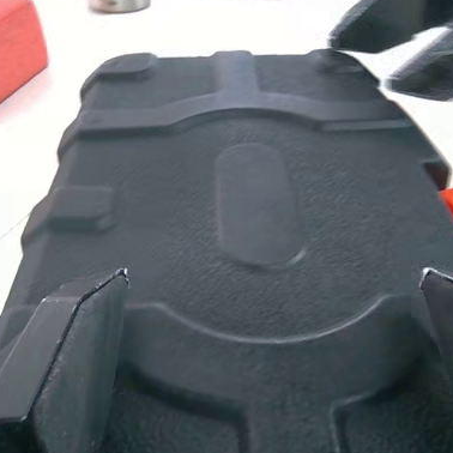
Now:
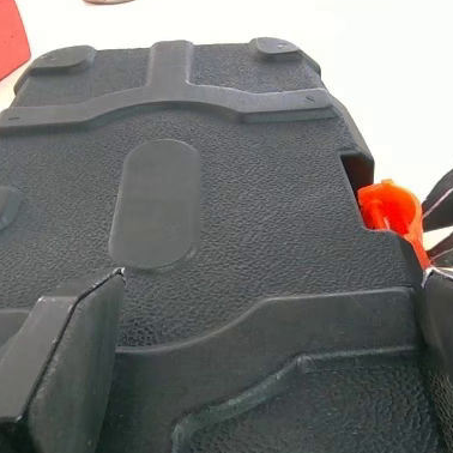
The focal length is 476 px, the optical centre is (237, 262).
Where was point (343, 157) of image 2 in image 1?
[425, 165]
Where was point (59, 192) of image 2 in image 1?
[157, 192]
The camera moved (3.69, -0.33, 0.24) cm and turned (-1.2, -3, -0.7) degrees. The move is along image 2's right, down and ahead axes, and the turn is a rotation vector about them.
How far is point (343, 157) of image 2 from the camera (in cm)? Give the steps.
In image 1: (425, 165)
Lens distortion: small
Corrected for the turn = (425, 165) rotated by (1.2, 3, 0.7) degrees = (457, 155)
Parallax in x = 457 - 343 = 114 px
Pixels from centre = 457 - 237 = 220 px
Depth = (focal length × move right - pixels from centre × move ahead) / parallax = (476 × 3.69 - 220 × 0.24) / 114 = (1756.44 - 52.8) / 114 = 1703.64 / 114 = 14.9 cm
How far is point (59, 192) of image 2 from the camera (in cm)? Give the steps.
In image 1: (157, 192)
Lens distortion: small
Corrected for the turn = (157, 192) rotated by (1.2, 3, 0.7) degrees = (183, 182)
Parallax in x = 183 - 59 = 124 px
Pixels from centre = 183 - 237 = -54 px
Depth = (focal length × move right - pixels from centre × move ahead) / parallax = (476 × 3.69 - (-54) × 0.24) / 124 = (1756.44 - (-12.96)) / 124 = 1769.4 / 124 = 14.3 cm
